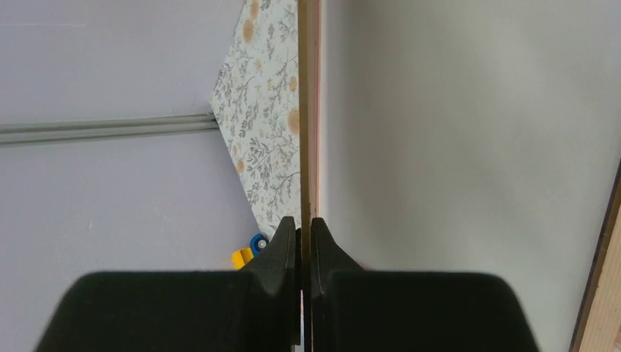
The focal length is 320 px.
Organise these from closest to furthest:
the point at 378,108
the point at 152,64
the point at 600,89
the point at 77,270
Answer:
the point at 600,89, the point at 378,108, the point at 77,270, the point at 152,64

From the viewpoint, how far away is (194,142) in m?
0.730

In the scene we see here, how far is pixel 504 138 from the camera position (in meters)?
0.254

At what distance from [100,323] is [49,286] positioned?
0.610 meters

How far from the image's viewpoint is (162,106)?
0.673m

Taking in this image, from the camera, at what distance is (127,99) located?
2.006 ft

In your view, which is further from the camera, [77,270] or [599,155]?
[77,270]

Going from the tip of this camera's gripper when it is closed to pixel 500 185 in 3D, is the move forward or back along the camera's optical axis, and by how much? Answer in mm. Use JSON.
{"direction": "forward", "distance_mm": 113}

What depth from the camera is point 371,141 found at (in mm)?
364

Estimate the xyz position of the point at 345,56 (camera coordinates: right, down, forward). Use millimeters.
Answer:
(39, -146, 372)

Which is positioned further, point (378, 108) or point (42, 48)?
point (42, 48)

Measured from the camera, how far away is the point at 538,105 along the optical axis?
23.3 centimetres

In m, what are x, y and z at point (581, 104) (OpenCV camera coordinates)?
(0.186, -0.051, 0.214)

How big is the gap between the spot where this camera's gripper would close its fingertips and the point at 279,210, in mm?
417

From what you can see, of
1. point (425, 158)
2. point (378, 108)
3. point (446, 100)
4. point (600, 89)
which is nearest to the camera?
point (600, 89)

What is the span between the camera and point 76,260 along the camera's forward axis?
0.512 meters

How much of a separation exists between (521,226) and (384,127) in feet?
0.526

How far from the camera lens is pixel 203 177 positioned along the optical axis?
69.7cm

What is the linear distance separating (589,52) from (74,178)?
2.368 ft

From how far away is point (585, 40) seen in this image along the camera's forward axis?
0.208 metres

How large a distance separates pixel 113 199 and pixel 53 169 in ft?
0.358

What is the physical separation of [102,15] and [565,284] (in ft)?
2.082

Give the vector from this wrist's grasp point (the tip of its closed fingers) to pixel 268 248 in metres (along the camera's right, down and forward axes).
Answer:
(-0.011, 0.003, -0.051)

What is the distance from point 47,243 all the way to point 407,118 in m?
0.580

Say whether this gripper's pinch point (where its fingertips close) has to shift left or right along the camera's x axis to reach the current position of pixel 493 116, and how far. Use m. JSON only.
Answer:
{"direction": "right", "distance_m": 0.152}

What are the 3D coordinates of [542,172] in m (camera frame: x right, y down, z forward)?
(0.176, -0.005, 0.238)

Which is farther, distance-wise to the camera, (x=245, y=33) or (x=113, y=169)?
(x=113, y=169)
